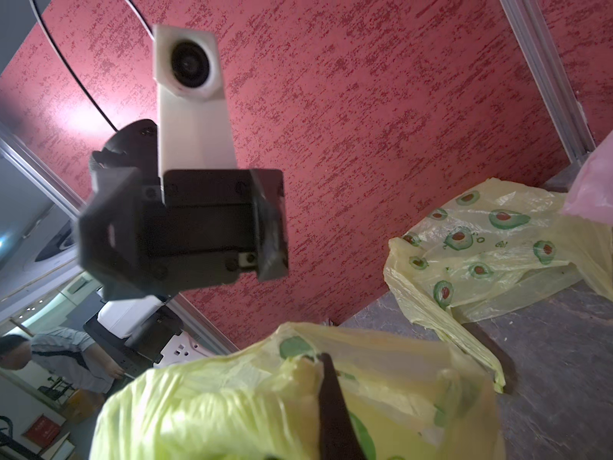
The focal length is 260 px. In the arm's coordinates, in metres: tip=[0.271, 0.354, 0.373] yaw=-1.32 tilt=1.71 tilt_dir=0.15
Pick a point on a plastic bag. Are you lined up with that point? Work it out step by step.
Plastic bag: at (223, 406)
Where the gripper would land if it went straight down: below the image
Gap right in the image ≈ -0.005 m
Gap up in the image ≈ -0.029 m (measured parallel to the ground, though from here the point appears above the landing spot)
Image right, in the arm's axes = (cos(yaw), sin(yaw)) = (cos(-1.32), sin(-1.32)) = (0.248, -0.969)
Image up, in the arm's axes = (-sin(yaw), cos(yaw)) = (0.969, 0.248)
Move = gap right × image right + gap up × image up = -0.005 × (0.248, -0.969) + (-0.029) × (0.969, 0.248) = (-0.029, -0.002) m
New position = tip + move = (0.271, 0.354) + (-0.029, -0.002) = (0.242, 0.352) m
Distance to move = √((-0.029)² + (-0.002)²) = 0.029 m
Lined up (within 0.02 m)? 0.029 ≥ 0.02, so no
